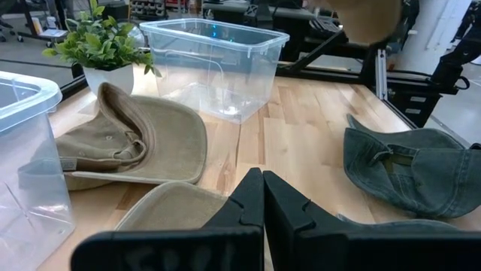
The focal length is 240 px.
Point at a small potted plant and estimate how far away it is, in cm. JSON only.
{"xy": [98, 46], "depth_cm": 44.6}
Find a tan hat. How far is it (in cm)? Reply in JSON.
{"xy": [140, 143], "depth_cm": 36.5}
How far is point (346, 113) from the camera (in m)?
0.60
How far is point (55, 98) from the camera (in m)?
0.20
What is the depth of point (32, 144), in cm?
19.3
